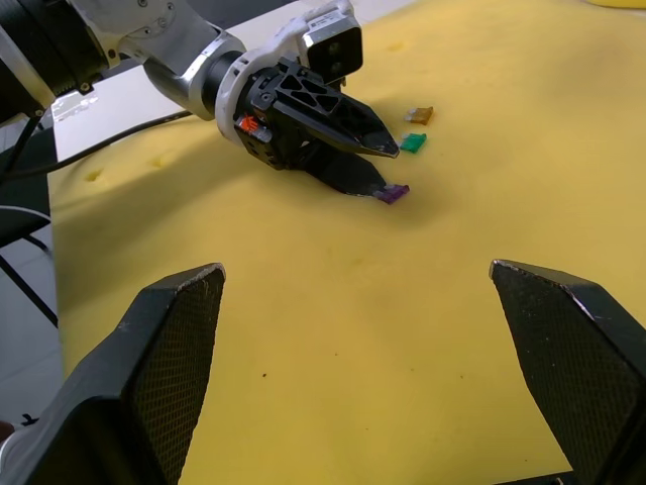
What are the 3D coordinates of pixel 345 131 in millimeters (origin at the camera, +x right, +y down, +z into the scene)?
(12, -59, 217)

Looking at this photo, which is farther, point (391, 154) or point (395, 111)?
point (395, 111)

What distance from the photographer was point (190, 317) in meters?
0.077

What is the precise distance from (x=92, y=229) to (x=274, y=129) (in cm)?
16.9

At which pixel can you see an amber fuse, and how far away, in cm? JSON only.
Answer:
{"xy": [421, 114], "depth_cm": 30.9}

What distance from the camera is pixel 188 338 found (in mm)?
75

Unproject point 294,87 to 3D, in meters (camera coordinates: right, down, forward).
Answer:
(-0.018, -0.092, 0.237)

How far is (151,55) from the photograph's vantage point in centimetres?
26.3

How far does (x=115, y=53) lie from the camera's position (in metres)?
0.256

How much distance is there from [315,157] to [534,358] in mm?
225

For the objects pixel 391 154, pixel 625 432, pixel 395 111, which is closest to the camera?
pixel 625 432

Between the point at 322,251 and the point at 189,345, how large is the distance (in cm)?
16.5

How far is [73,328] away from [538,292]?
26.3cm

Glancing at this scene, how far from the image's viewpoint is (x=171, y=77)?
27.6cm

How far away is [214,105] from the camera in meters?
0.269

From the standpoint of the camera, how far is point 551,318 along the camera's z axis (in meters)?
0.078

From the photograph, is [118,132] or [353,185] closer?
[353,185]

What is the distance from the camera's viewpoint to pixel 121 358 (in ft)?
0.195
